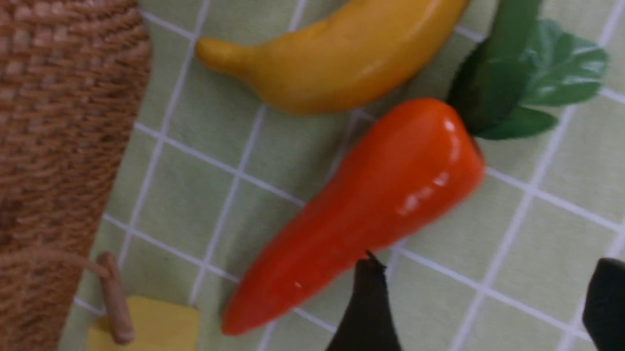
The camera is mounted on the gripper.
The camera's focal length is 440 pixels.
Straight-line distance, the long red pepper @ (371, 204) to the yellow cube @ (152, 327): 11.2 centimeters.
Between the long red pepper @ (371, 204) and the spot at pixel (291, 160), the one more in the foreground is the long red pepper @ (371, 204).
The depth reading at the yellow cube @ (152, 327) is 19.1 centimeters.
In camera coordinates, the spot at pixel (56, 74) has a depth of 13.5 centimeters.
